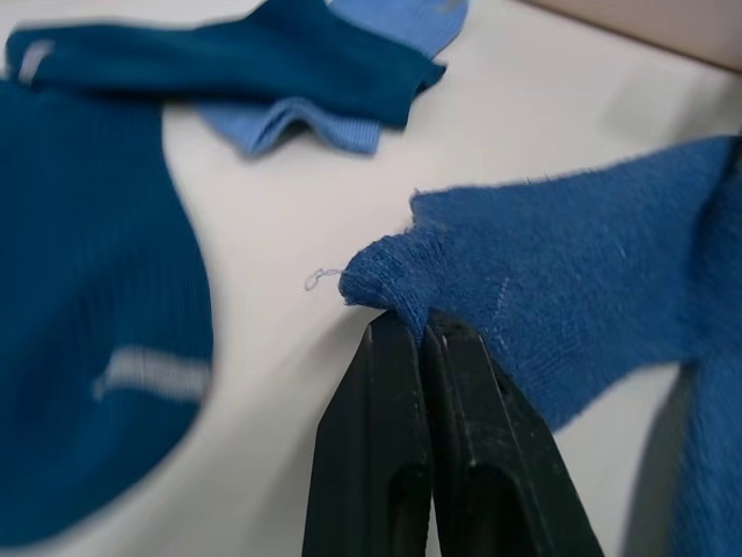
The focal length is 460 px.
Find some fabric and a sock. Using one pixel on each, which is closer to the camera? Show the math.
Fabric: at (594, 275), depth ≈ 12.8 cm
Sock: at (286, 51), depth ≈ 23.1 cm
Compare the depths: 12.8 < 23.1
Answer: fabric
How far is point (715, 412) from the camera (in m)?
0.119
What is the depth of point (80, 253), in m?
0.141
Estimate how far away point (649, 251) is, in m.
0.138
